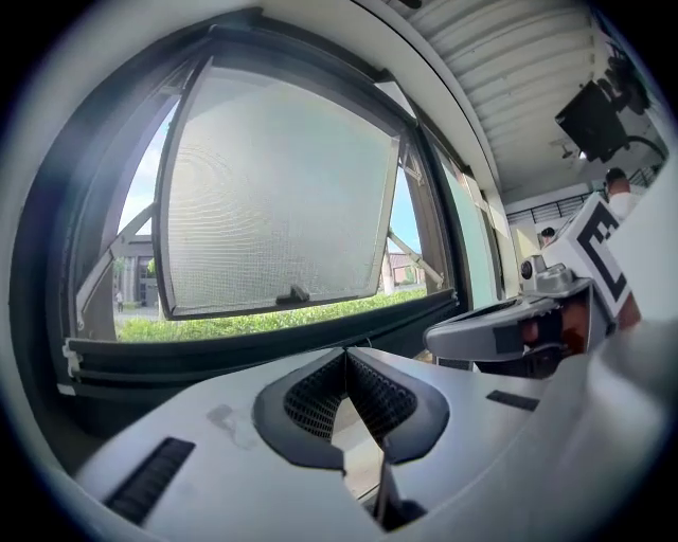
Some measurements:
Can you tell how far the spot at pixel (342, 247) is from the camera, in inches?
~24.4 inches.
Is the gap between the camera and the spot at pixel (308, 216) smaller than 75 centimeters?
Yes.
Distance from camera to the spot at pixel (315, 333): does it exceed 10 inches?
No.
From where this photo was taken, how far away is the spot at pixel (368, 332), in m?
~0.230 meters.
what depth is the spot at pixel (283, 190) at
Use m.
~0.444 meters.
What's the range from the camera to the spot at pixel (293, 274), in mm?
~534 millimeters.
